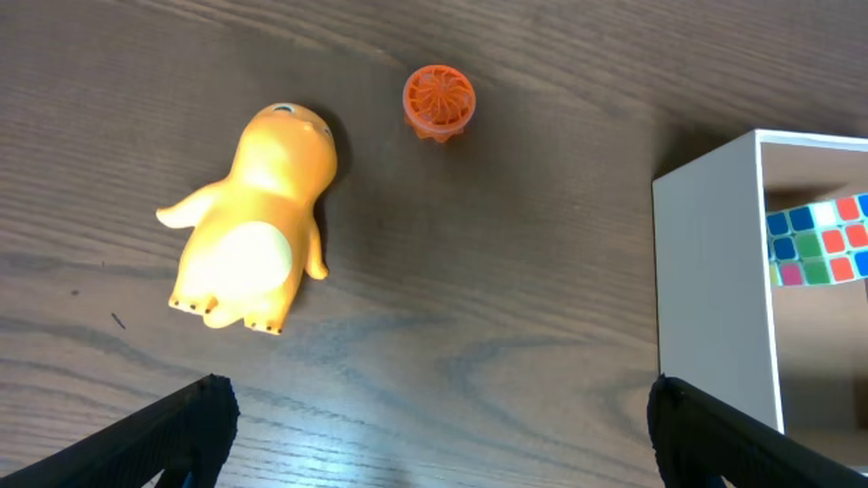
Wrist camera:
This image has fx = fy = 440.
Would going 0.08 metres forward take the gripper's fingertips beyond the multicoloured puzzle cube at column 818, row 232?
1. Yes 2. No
2

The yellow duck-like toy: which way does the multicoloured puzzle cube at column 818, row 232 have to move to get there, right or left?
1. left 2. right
1

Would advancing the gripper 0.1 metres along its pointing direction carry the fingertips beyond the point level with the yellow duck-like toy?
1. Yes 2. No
2

